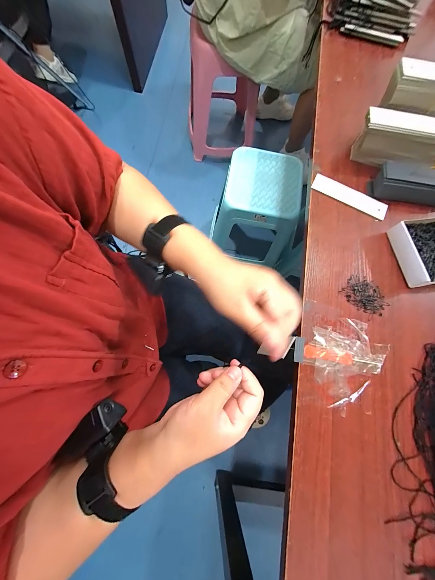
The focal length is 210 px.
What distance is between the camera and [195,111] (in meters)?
1.10

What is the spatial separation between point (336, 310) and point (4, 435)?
0.36m

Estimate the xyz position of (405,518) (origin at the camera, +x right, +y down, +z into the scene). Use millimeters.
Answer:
(212, 258, 241)

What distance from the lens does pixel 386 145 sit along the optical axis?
34.2cm

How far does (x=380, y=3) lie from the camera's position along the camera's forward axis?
45.1 cm

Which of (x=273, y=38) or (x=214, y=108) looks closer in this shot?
(x=273, y=38)

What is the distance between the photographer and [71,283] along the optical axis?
0.651ft

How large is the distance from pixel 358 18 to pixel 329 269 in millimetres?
585

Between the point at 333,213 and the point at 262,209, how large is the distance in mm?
339

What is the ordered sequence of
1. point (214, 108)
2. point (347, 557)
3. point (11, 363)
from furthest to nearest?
point (214, 108), point (347, 557), point (11, 363)

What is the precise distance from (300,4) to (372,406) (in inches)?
44.97

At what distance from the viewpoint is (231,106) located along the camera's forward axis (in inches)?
52.79

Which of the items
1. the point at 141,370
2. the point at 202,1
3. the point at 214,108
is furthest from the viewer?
the point at 214,108

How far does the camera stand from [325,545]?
23.0cm

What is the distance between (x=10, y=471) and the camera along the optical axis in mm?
152

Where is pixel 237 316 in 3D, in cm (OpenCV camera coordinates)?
(2.0, 2.6, 21.5)

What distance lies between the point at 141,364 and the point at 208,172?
124.2cm

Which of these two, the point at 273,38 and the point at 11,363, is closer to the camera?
the point at 11,363

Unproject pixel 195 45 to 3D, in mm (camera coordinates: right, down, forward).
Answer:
(-90, -985, 858)

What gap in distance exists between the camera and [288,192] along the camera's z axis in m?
0.68

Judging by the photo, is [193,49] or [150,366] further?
[193,49]

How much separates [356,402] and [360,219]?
0.903 ft

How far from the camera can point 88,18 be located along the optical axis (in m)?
1.41
